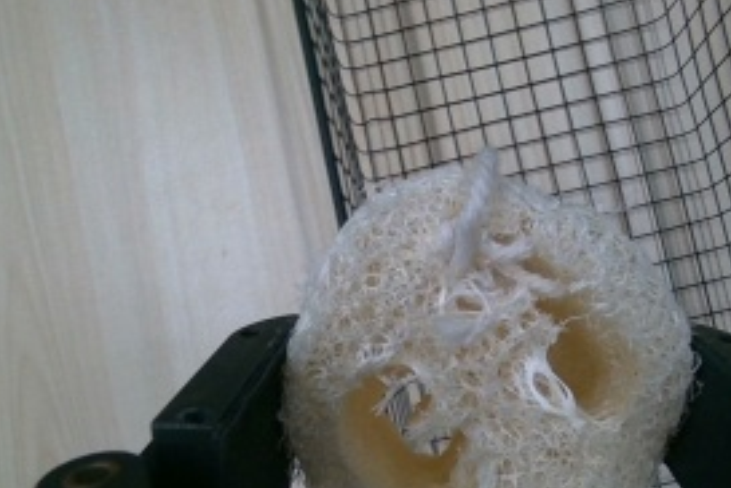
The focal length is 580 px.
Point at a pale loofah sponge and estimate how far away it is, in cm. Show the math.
Pixel: (488, 376)
Edges: (311, 285), (653, 475)
Apparent size = √((653 − 311)² + (475 − 285)²) = 391 px
Actual size ≈ 5.0 cm
Distance from the camera = focal length × actual size ÷ apparent size = 580 × 5.0 ÷ 391 = 7.4 cm
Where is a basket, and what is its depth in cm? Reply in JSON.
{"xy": [630, 89], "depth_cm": 25.5}
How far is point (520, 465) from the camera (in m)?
0.07
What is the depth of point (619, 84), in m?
0.26
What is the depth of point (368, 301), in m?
0.07
